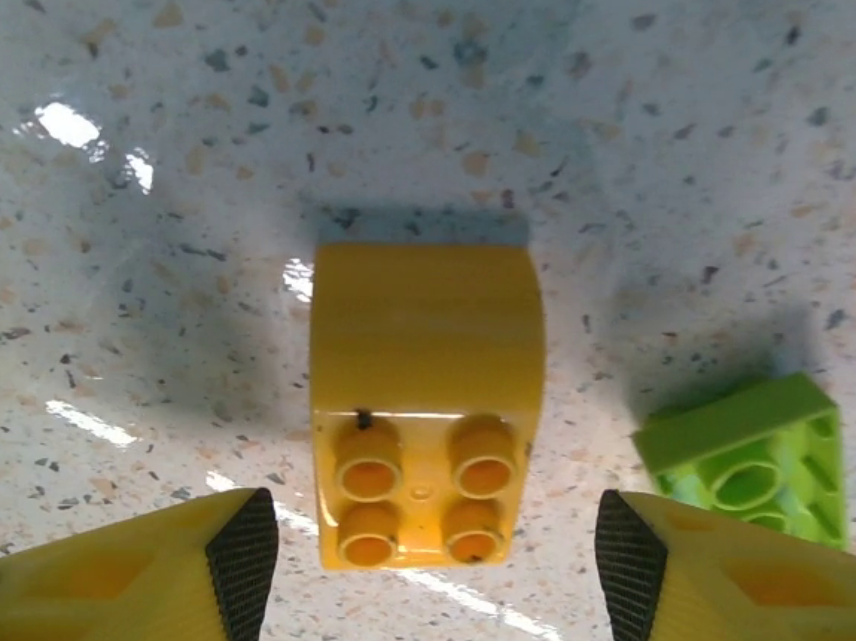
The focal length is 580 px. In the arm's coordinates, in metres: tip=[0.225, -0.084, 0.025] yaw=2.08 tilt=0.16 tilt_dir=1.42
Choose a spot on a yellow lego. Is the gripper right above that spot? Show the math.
Yellow lego: at (426, 333)
Going straight down, the gripper lands at: (436, 519)
Gap right in the picture ~ -0.001 m
Gap up in the picture ~ 0.035 m
Picture right, in the arm's axes = (cos(yaw), sin(yaw)) = (cos(2.08), sin(2.08)) = (-0.487, 0.873)
Picture up, in the arm's axes = (-sin(yaw), cos(yaw)) = (-0.873, -0.487)
Move = gap right * picture right + gap up * picture up = -0.001 * (-0.487, 0.873) + 0.035 * (-0.873, -0.487) = (-0.030, -0.018) m
Goal = tip + move = (0.225, -0.084) + (-0.030, -0.018) = (0.195, -0.102) m
Length of the move = sqrt((-0.030)**2 + (-0.018)**2) = 0.035 m
Lined up (within 0.02 m)? 0.035 >= 0.02, so no
